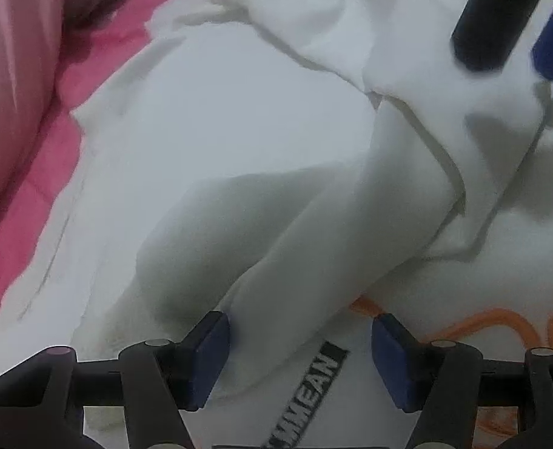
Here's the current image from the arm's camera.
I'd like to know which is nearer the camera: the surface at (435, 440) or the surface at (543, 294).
the surface at (435, 440)
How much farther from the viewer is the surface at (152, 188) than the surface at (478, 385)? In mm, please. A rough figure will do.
approximately 130 mm
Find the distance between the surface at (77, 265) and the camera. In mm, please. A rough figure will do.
approximately 210 mm
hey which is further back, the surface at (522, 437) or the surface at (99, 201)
the surface at (99, 201)
